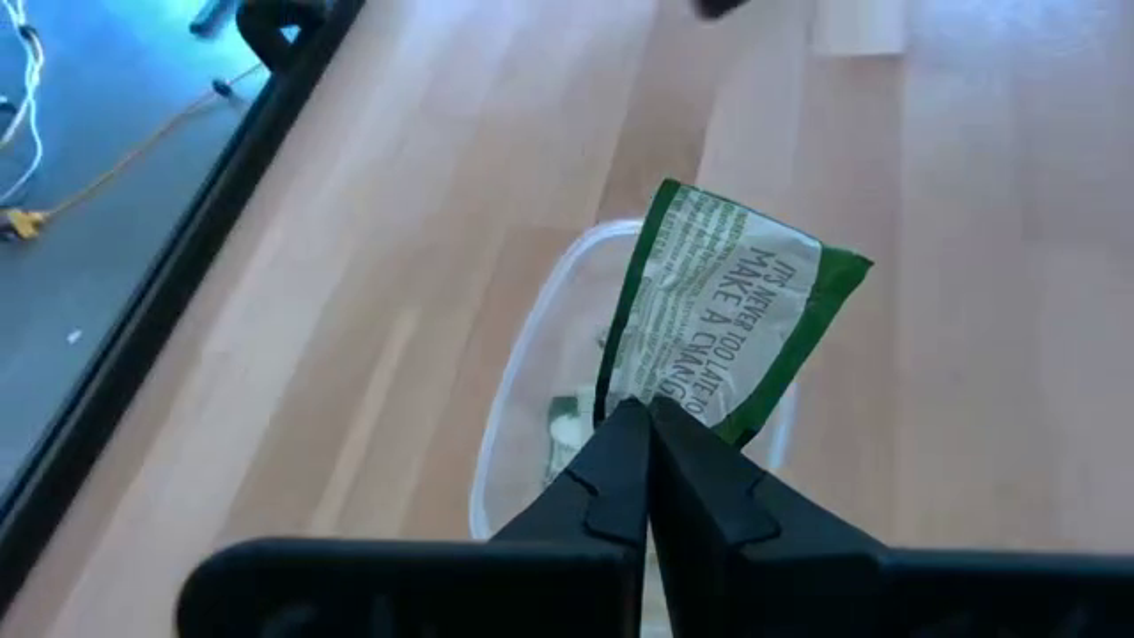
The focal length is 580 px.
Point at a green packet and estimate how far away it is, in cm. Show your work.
Location: (737, 286)
Edge pixels: (621, 295), (798, 368)
Apparent size = sqrt((798 - 621)**2 + (368 - 295)**2) = 191 px
True size ~ 3.7 cm
Depth = focal length * true size / apparent size = 580 * 3.7 / 191 = 11.2 cm
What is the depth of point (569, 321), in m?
0.268
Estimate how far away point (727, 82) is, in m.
0.323
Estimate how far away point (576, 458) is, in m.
0.077
